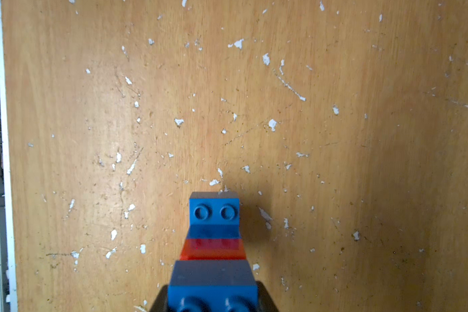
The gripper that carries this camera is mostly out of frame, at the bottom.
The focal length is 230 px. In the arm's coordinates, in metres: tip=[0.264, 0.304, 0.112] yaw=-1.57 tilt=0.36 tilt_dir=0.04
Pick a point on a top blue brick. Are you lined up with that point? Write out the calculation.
Top blue brick: pixel (213, 207)
Going straight down, the gripper lands at: (206, 296)
Error right in the picture ≈ 0.003 m
Error up in the picture ≈ 0.025 m
Picture right, in the arm's axes = (cos(yaw), sin(yaw)) = (cos(-1.57), sin(-1.57)) = (0.001, -1.000)
Picture up, in the arm's axes = (-sin(yaw), cos(yaw)) = (1.000, 0.001)
Move = error right · picture right + error up · picture up = 0.003 · (0.001, -1.000) + 0.025 · (1.000, 0.001) = (0.025, -0.003) m
New position = tip + move = (0.264, 0.304) + (0.025, -0.003) = (0.289, 0.301) m
Distance to move = √(0.025² + (-0.003)²) = 0.025 m
Lined up (within 0.02 m)? 0.025 ≥ 0.02, so no
